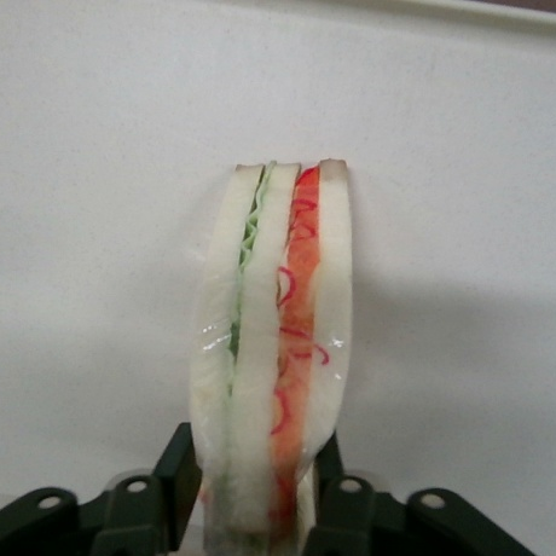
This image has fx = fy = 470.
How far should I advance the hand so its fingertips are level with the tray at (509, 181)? About 47 mm
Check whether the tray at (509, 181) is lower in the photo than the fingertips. No
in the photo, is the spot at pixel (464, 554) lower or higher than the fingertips Lower
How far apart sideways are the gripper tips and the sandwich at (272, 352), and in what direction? Right by 6 mm
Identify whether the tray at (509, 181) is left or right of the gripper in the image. Right
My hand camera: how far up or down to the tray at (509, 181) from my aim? Up by 94 mm
